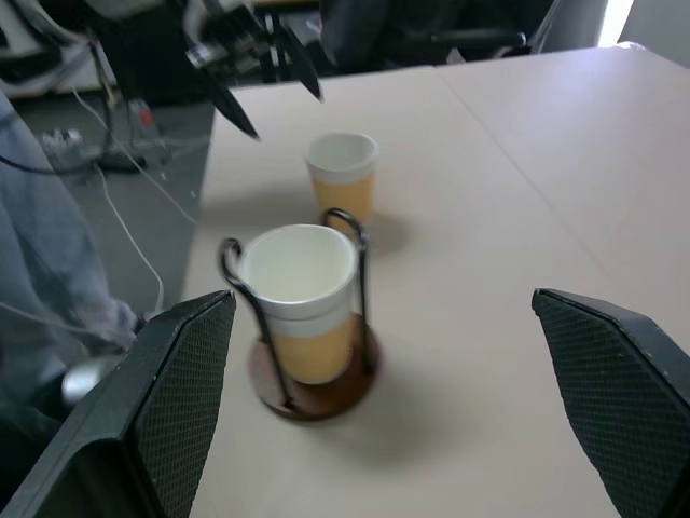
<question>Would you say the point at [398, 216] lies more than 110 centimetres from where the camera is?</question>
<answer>no</answer>
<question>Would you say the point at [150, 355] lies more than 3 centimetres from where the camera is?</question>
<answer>yes</answer>
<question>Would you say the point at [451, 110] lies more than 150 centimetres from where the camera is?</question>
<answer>no</answer>
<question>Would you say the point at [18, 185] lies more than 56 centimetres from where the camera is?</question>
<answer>yes</answer>
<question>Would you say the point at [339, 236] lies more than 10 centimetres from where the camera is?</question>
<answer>yes</answer>
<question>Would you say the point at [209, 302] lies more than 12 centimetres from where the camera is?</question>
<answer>no</answer>
